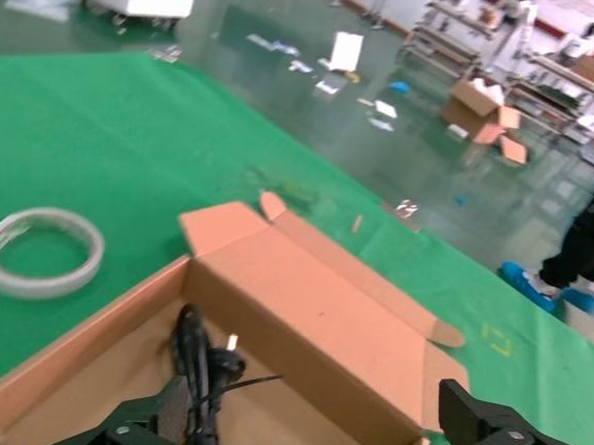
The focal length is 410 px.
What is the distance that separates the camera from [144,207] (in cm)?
44.9

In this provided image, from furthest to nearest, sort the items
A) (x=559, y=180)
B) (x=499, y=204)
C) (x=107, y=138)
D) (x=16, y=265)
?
(x=559, y=180), (x=499, y=204), (x=107, y=138), (x=16, y=265)

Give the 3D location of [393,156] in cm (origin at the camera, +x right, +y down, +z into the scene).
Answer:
(72.0, -49.3, 305.3)

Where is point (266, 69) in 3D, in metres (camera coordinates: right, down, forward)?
(-0.246, -1.247, 3.300)

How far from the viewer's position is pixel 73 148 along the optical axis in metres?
0.473

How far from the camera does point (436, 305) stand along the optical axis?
534mm

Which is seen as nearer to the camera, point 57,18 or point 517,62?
point 57,18

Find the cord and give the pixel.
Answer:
(197, 361)

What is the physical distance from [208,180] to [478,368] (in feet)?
1.320

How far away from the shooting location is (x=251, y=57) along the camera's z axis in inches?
132.02

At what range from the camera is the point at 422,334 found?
47.6 centimetres

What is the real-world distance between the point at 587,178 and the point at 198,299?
6.003m

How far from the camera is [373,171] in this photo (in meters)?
2.717

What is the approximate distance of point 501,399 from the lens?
0.452 meters

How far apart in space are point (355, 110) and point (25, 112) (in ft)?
10.421

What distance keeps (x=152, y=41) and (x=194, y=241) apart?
285.0 cm

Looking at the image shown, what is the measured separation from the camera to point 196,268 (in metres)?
0.356

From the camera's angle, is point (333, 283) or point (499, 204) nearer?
point (333, 283)
